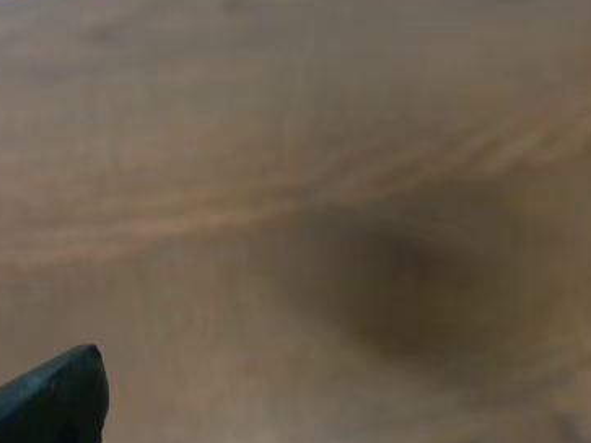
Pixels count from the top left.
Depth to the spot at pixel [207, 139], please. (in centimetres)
45.2 cm
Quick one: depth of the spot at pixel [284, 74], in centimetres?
47.8 cm
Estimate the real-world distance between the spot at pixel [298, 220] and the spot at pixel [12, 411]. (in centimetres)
32.8 cm
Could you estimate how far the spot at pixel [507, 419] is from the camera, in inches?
12.4 in
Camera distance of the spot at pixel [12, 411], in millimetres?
78 mm
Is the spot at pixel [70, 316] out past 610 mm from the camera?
no
